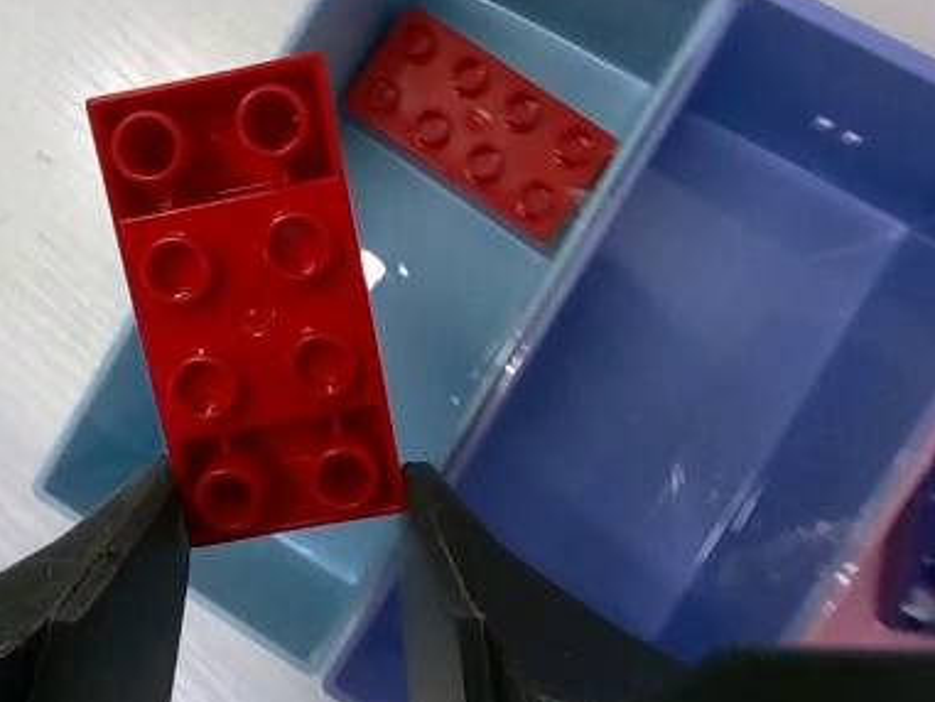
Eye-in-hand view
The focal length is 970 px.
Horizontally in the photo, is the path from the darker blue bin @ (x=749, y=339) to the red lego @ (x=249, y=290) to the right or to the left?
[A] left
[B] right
[A]

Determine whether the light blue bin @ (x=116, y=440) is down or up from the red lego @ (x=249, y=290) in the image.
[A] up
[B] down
[B]

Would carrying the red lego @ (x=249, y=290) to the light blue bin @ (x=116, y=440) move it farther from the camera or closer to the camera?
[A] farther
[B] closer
[A]

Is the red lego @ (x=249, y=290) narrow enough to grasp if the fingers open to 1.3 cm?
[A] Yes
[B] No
[B]

